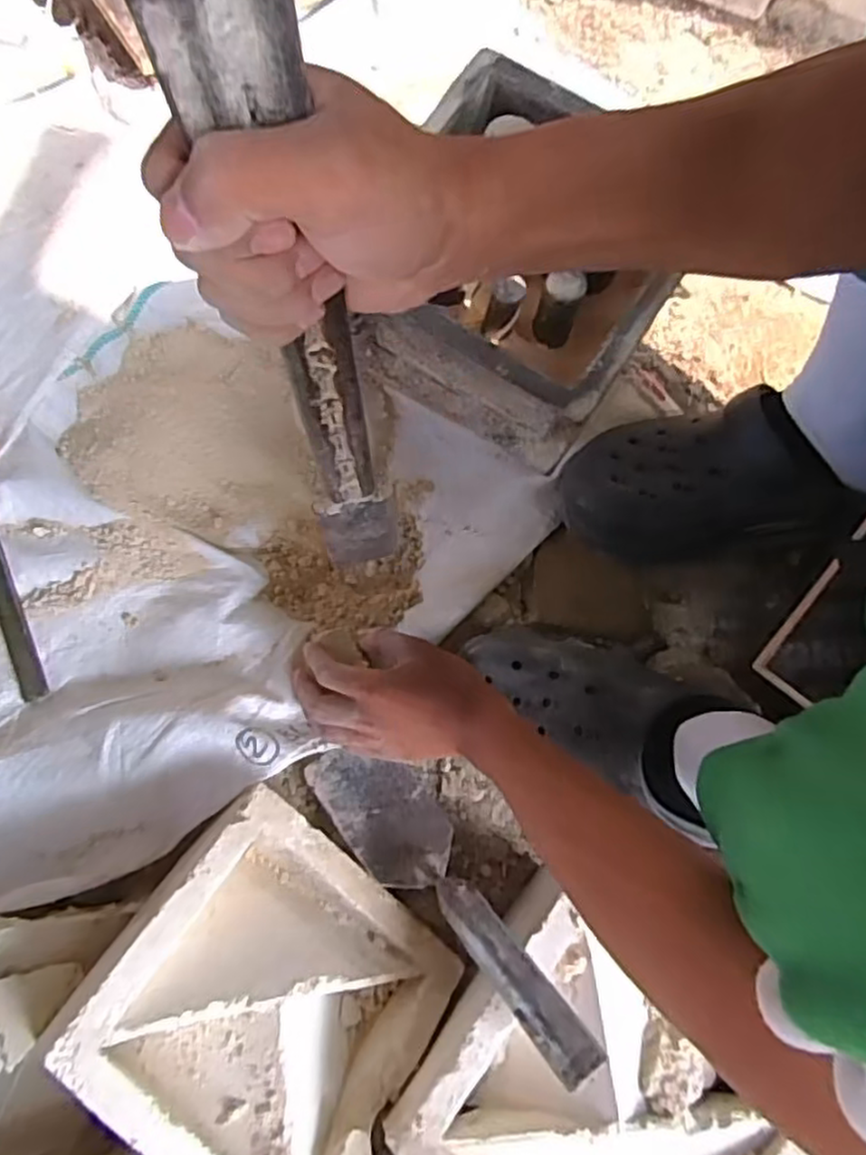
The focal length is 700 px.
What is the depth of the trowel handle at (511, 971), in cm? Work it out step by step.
Opposite edges: (441, 878), (590, 1076)
Physical span: about 15.3 cm
Span in the image = sqrt((590 - 441)^2 + (1076 - 878)^2) = 248 px
Distance from the camera = focal length * physical span / span in the image = 700 * 15.3 / 248 = 43.2 cm
